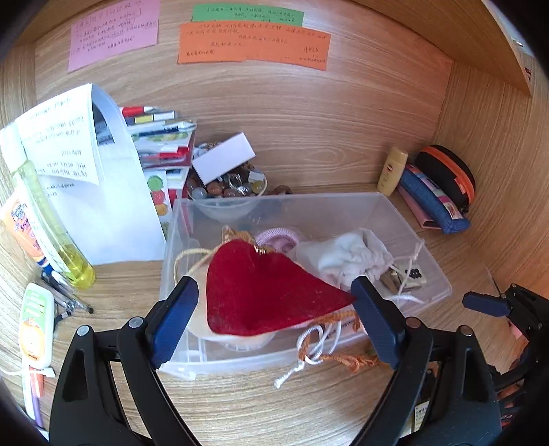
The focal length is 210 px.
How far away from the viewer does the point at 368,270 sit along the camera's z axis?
155mm

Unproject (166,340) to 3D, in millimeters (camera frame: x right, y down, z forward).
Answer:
(-45, 49, 69)

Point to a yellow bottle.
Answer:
[51,233]

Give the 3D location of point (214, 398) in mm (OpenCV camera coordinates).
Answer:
(-52, 154, 131)

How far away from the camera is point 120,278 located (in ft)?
0.672

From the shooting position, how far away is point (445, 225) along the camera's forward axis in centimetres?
27.2

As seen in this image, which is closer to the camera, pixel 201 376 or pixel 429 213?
pixel 201 376

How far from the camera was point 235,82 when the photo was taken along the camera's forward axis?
237mm

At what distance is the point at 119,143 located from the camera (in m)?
0.127

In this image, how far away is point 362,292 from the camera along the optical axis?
0.313 ft

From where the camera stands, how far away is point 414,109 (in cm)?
31.7

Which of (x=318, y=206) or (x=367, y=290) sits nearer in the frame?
(x=367, y=290)

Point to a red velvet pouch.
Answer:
(261, 292)

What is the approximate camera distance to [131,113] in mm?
197

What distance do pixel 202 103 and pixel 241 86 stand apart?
5.8cm

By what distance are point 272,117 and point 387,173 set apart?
24.8 cm

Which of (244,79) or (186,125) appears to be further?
(244,79)

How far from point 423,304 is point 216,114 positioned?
329mm

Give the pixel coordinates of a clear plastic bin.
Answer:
(360, 206)

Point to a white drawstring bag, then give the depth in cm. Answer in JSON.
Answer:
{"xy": [347, 257], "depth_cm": 15.6}

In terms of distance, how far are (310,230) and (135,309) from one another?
23.7 centimetres
